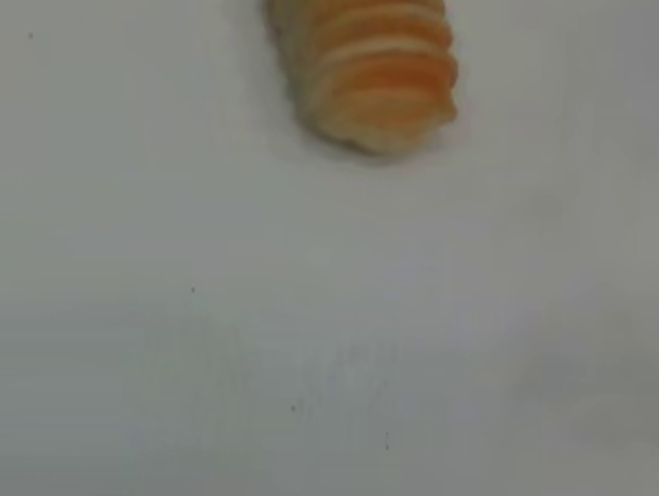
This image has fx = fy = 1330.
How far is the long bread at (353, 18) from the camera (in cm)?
53.4
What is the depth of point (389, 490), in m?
0.464
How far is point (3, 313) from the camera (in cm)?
49.5
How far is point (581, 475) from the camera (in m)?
0.467
